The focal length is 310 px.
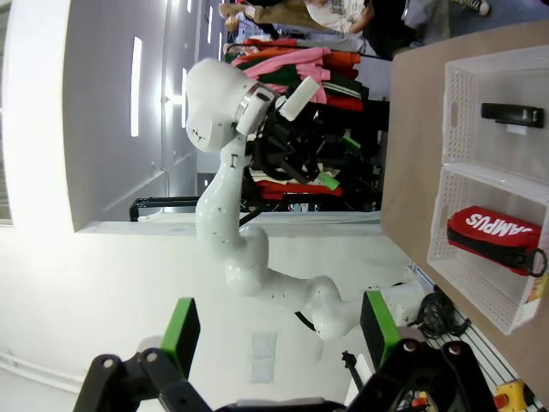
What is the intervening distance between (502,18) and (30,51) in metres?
2.98

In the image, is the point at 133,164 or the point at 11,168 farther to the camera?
the point at 133,164

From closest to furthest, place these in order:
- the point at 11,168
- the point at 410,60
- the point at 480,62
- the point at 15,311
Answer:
the point at 480,62, the point at 410,60, the point at 11,168, the point at 15,311

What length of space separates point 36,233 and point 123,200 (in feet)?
3.34

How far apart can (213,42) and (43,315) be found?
6.14m

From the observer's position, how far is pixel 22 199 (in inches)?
69.12

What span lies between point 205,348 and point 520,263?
2146mm

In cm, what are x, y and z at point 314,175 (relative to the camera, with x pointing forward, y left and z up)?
(53.1, -6.7, 5.9)

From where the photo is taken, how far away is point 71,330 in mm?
2044

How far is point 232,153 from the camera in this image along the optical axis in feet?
2.05

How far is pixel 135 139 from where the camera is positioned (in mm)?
3042

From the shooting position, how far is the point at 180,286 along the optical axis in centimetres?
198.8

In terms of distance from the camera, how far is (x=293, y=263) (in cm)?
204.7

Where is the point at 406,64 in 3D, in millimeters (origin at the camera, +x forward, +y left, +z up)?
(800, -388, 431)

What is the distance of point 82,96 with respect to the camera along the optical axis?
1.90m

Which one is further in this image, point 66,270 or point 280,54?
point 66,270

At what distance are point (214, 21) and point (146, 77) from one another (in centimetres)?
373.1

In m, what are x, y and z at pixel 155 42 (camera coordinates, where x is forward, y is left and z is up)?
(3.281, 1.486, 2.078)

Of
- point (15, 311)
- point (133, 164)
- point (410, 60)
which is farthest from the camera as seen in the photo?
point (133, 164)

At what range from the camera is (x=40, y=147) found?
168.6cm

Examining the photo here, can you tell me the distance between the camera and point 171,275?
1.97 m

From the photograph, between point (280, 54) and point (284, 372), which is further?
point (284, 372)

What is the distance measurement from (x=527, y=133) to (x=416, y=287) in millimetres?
721
